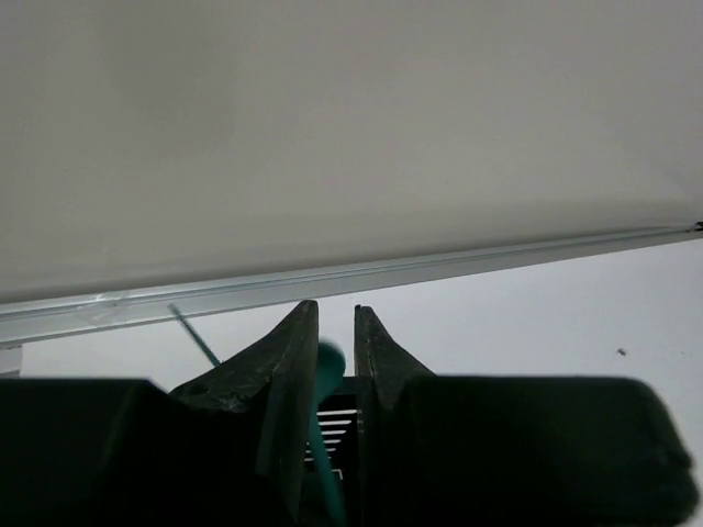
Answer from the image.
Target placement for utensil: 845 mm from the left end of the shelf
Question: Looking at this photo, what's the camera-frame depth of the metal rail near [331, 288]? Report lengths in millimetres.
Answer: Around 464 mm.

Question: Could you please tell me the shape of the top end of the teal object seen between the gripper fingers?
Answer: Its top end is rounded, like the bowl of a spoon.

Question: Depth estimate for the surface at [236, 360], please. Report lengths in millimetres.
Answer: Around 95 mm.

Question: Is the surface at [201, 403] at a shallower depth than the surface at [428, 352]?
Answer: Yes.

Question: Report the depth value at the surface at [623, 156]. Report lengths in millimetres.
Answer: Around 555 mm.

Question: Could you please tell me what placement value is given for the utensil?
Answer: 845 mm

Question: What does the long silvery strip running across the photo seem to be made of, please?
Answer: It seems to be made of metal.

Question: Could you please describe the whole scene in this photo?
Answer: Two dark gripper fingers reach up from the bottom of the view, with a teal, rounded-ended utensil visible between them and another thin teal stick to the left. Behind them is a plain white surface, bordered by a long silvery strip. Above the strip is a plain greyish area.

